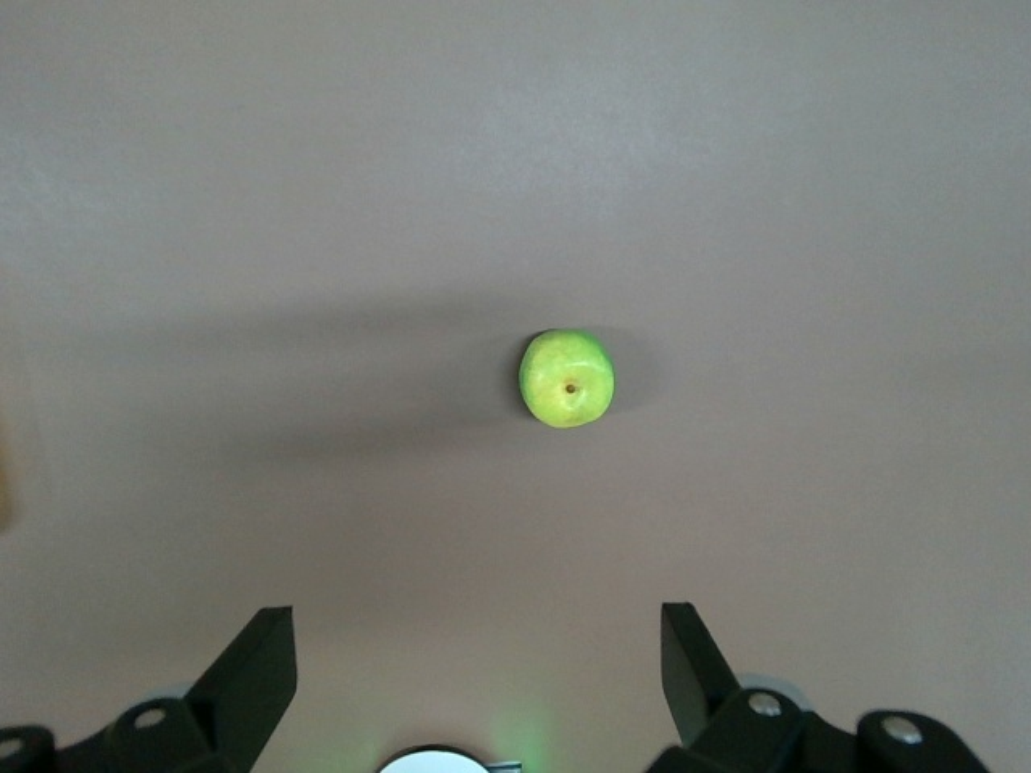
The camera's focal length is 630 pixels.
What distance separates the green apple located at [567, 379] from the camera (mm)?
Close to 501 millimeters.
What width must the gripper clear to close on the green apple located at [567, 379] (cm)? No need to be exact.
Probably around 8 centimeters.
